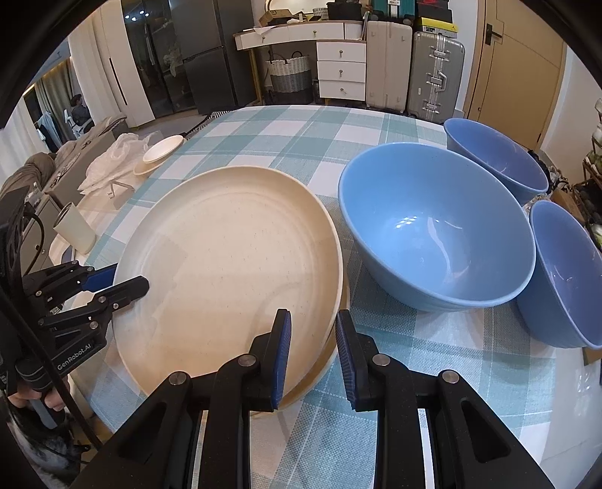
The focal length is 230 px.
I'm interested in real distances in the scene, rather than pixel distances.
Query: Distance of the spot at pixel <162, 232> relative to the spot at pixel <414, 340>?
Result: Measured in 3D, the distance from the spot at pixel <414, 340> to the spot at pixel <162, 232> is 25.6 centimeters.
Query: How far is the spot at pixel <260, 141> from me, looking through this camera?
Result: The distance from the camera to the spot at pixel <260, 141> is 41.7 centimeters.
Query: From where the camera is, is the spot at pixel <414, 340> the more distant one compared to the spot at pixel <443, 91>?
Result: No.
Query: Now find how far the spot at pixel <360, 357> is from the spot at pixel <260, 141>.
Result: The segment joining the spot at pixel <260, 141> and the spot at pixel <360, 357> has a length of 45.5 centimeters.
